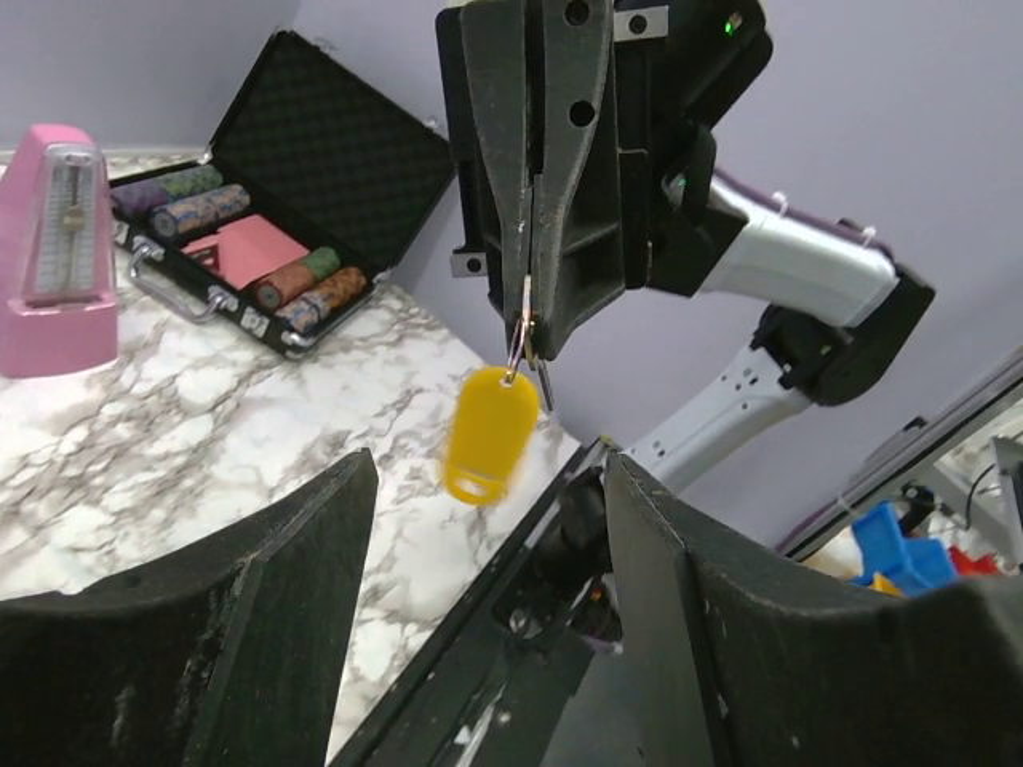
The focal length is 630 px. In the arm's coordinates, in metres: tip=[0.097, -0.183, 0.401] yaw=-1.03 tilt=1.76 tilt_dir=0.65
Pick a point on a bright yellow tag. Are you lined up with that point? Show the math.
Bright yellow tag: at (486, 435)
Going straight down, the gripper lands: below the image
Offset right in the image: about 0.004 m
Offset up in the image: about 0.023 m
Image right, in the arm's axes = (cos(yaw), sin(yaw)) = (cos(-1.03), sin(-1.03)) = (0.515, -0.857)
Image up, in the arm's axes = (-sin(yaw), cos(yaw)) = (0.857, 0.515)
Move = offset right * image right + offset up * image up = 0.004 * (0.515, -0.857) + 0.023 * (0.857, 0.515) = (0.022, 0.008) m
Goal = tip + move = (0.097, -0.183) + (0.022, 0.008) = (0.119, -0.175) m
Distance to move = sqrt(0.022^2 + 0.008^2) = 0.023 m
Lined up (within 0.02 m)? 0.023 >= 0.02, so no
